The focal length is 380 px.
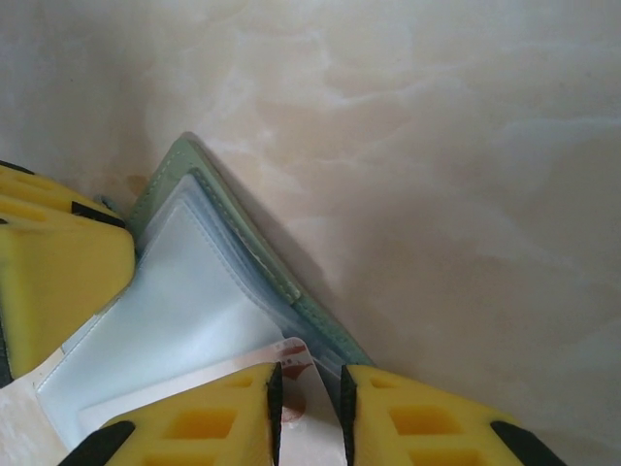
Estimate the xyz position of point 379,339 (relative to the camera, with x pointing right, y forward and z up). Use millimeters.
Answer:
(17, 95, -25)

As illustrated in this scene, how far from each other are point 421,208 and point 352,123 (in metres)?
0.025

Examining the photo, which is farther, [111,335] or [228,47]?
[111,335]

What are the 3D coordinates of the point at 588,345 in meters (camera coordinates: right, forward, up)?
(0.055, 0.075, -0.021)

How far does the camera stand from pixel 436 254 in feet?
0.279

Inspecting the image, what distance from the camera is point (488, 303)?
8.2 centimetres

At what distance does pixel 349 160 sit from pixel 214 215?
0.139 feet

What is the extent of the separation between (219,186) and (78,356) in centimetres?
10.5

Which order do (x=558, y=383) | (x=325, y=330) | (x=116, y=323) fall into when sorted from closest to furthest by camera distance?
(x=558, y=383) → (x=325, y=330) → (x=116, y=323)

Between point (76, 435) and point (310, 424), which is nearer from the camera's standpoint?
point (310, 424)

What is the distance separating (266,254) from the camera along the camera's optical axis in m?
0.103

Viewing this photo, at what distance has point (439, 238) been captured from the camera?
8.4 centimetres

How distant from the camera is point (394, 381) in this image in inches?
3.11

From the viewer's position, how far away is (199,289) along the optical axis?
0.116m

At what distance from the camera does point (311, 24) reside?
89 millimetres

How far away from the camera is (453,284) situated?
0.084m

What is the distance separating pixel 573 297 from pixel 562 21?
2.03 inches
